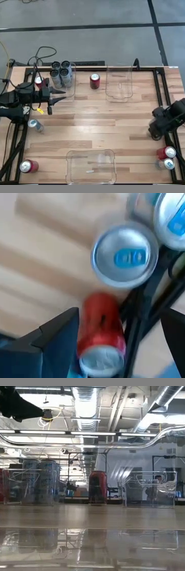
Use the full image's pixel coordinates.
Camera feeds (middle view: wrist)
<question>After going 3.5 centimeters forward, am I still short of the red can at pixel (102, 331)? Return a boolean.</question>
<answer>True</answer>
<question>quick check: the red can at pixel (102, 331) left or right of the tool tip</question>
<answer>Left, as far as I can tell.</answer>
